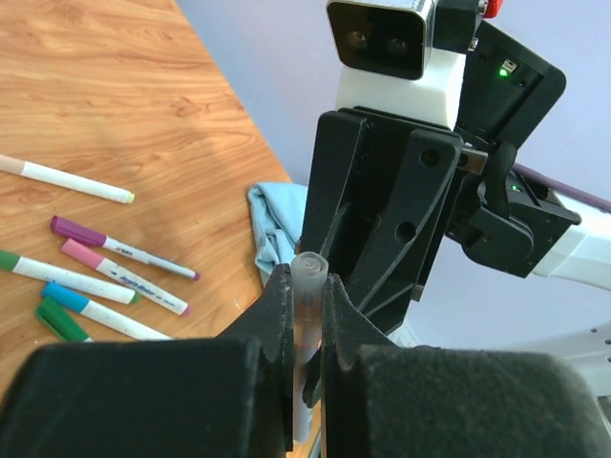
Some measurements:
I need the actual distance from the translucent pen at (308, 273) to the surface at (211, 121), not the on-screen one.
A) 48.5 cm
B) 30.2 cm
A)
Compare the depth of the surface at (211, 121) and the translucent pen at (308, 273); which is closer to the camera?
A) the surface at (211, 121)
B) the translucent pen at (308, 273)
B)
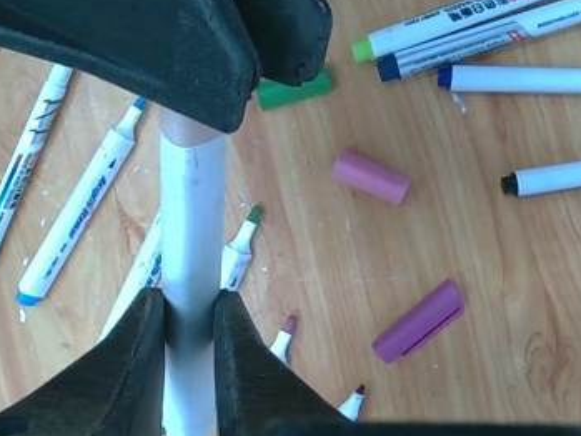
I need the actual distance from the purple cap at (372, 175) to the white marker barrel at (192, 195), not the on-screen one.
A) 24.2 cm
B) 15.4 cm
B)
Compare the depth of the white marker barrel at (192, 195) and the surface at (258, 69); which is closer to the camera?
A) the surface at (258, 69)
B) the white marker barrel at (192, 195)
A)
